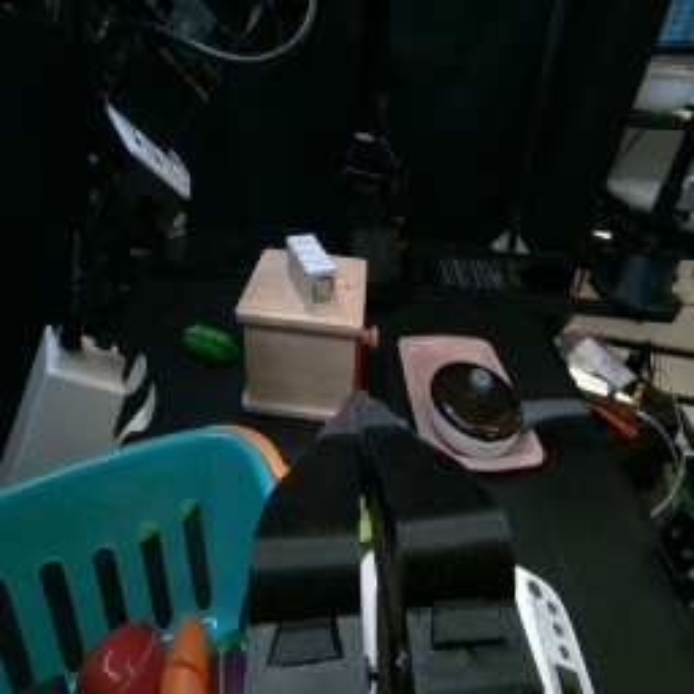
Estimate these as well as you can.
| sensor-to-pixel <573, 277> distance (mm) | 949 |
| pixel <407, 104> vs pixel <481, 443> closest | pixel <481, 443> |
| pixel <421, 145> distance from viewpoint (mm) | 938 |
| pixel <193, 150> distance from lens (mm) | 931 |
